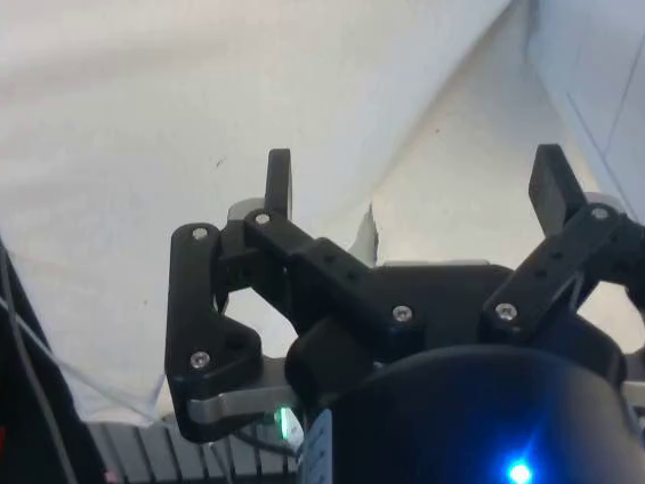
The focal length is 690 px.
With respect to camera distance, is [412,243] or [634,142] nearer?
[634,142]

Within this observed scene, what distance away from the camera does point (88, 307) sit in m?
0.776

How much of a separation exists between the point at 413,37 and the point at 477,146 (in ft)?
0.440

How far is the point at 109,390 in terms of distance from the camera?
0.889 m

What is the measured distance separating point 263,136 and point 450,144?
0.173 metres

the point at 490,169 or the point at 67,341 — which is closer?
the point at 490,169

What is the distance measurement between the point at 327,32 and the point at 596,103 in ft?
0.719

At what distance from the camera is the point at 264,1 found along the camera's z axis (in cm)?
54.3

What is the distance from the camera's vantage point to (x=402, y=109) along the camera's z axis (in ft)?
1.976

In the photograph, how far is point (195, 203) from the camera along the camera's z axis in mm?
680

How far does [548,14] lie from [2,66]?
1.412 feet

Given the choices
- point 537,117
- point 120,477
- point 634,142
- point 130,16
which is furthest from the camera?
point 120,477

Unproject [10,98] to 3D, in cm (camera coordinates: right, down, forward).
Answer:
(-26.0, -11.9, 58.7)

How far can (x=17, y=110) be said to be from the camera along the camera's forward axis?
59.6cm

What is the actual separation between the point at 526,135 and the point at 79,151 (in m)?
0.406

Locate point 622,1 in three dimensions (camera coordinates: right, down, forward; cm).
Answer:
(17.4, -14.0, 41.1)

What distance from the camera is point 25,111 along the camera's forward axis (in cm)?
59.7

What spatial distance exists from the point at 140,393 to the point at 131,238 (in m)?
0.280

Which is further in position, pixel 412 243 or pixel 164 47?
pixel 412 243

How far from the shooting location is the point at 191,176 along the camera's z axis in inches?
25.84

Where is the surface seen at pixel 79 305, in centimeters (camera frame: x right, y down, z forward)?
(-27.0, 7.0, 77.2)

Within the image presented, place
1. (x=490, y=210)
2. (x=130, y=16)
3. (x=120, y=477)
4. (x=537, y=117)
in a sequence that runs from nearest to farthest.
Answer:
(x=130, y=16), (x=537, y=117), (x=490, y=210), (x=120, y=477)

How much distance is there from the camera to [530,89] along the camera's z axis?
0.607m
